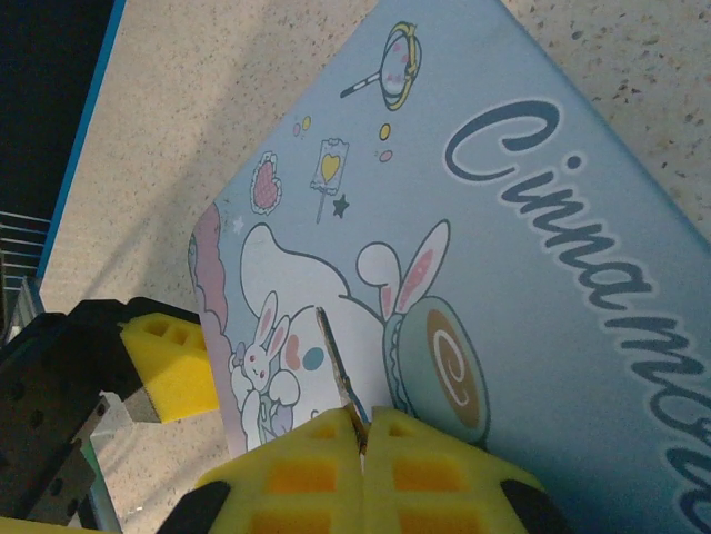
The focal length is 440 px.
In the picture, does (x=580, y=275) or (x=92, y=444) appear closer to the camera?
(x=580, y=275)

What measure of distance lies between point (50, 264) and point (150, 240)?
0.914 feet

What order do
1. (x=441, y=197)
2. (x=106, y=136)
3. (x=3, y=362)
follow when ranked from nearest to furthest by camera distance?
(x=441, y=197), (x=3, y=362), (x=106, y=136)

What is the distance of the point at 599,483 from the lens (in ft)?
0.223

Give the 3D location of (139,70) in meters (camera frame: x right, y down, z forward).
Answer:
(-0.213, -0.196, 0.421)

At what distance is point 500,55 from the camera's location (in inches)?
3.46

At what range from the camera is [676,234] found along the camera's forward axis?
6.5cm

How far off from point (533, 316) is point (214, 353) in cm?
10.5

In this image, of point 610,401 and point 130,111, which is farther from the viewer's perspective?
point 130,111

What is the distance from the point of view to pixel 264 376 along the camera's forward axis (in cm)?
12.6

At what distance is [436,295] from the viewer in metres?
0.092

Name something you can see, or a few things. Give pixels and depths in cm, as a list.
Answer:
- tin [544, 345]: 7.6 cm
- key [338, 373]: 9.9 cm

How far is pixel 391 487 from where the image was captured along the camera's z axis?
6.2 centimetres

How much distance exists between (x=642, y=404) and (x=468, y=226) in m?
0.043

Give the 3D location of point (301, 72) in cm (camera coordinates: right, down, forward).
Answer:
(-3.2, -11.6, 25.3)

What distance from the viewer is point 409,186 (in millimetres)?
99

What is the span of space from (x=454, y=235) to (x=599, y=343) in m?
0.034

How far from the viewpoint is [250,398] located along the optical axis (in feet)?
0.423
